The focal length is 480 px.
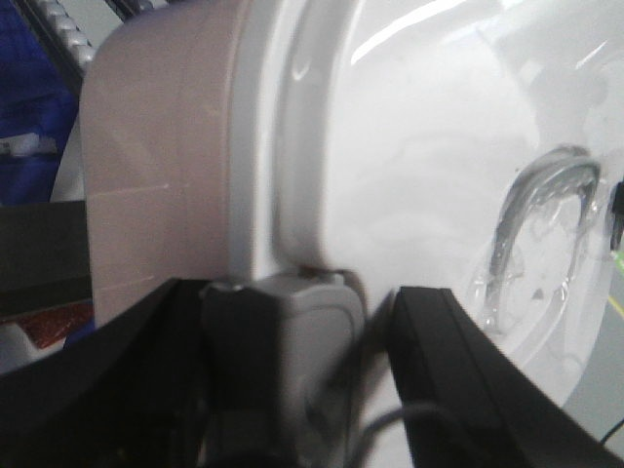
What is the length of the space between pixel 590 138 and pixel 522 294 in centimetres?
6.0

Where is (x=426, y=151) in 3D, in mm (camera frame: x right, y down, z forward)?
(30, -14, 114)

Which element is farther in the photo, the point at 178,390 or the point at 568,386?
the point at 568,386

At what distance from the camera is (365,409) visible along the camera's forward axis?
11.7 cm

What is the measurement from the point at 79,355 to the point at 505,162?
4.68 inches

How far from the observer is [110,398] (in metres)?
0.071

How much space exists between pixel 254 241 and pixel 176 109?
1.22 inches

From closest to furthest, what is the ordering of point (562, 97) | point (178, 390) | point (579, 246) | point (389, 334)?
point (178, 390) → point (389, 334) → point (562, 97) → point (579, 246)

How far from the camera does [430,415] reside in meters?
0.072

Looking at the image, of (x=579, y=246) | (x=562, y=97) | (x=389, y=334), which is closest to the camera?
(x=389, y=334)

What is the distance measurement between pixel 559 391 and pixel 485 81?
174 mm

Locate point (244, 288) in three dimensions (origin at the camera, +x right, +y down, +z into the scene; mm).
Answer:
(-10, 14, 88)

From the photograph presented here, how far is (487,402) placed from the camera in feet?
0.228

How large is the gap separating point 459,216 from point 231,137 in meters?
0.072

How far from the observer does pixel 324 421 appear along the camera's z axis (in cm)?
10.1

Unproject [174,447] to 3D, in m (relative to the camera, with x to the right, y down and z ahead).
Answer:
(-0.019, 0.035, 0.072)

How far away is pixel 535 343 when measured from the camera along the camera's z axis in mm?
200

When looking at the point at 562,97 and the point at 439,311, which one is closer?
the point at 439,311

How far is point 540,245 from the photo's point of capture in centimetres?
17.3

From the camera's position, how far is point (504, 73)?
0.123 m

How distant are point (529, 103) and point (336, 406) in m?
0.097

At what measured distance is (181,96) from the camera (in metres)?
0.096

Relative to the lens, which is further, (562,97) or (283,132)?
(562,97)
